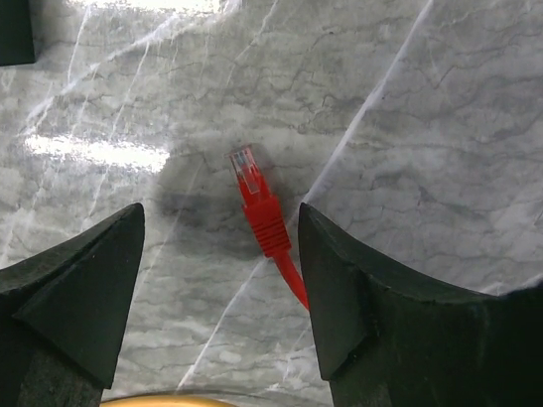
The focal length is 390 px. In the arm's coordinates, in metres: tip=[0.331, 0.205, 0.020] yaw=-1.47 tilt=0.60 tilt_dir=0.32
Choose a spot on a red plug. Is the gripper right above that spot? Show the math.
Red plug: at (261, 207)
Going straight down, the gripper lands at: (223, 205)
Error right in the image ≈ 0.015 m
Error up in the image ≈ 0.003 m
Image right, in the arm's axes = (cos(yaw), sin(yaw)) = (cos(-1.47), sin(-1.47)) = (0.101, -0.995)
Image up, in the arm's axes = (-sin(yaw), cos(yaw)) = (0.995, 0.101)
Move = error right × image right + error up × image up = 0.015 × (0.101, -0.995) + 0.003 × (0.995, 0.101) = (0.005, -0.015) m
Goal = tip + move = (0.331, 0.205) + (0.005, -0.015) = (0.336, 0.190) m
Distance to move = √(0.005² + (-0.015)²) = 0.016 m
Lined up (within 0.02 m)? 0.016 < 0.02, so yes
